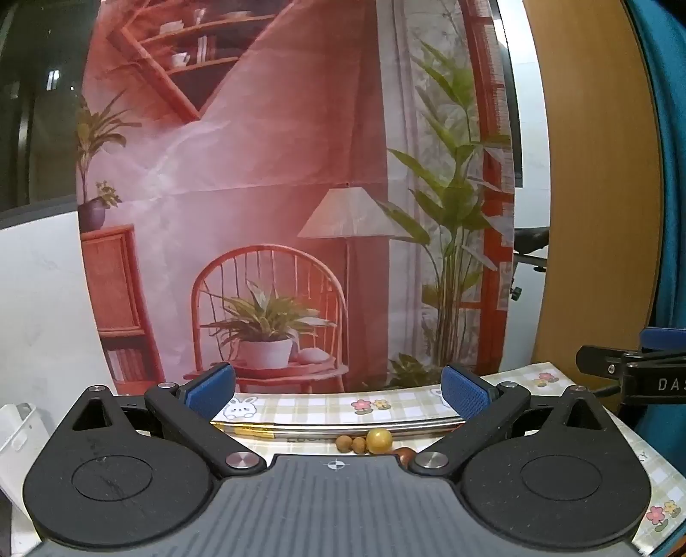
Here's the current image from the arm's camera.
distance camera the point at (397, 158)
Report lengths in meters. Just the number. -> 0.747
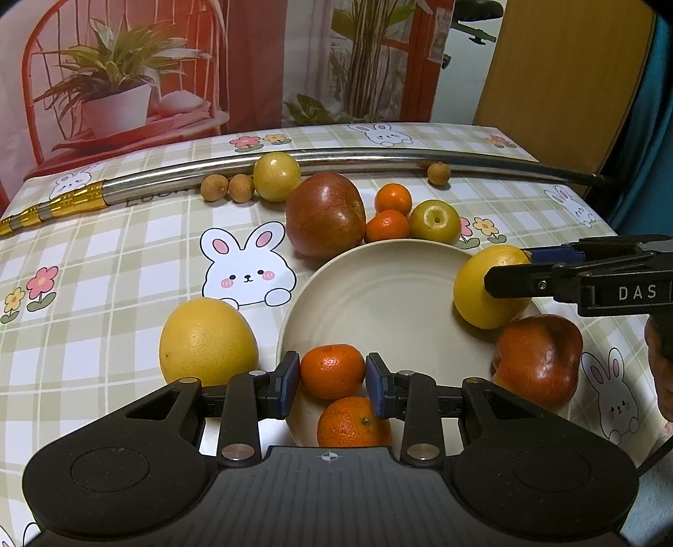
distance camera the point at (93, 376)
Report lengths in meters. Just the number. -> 0.164
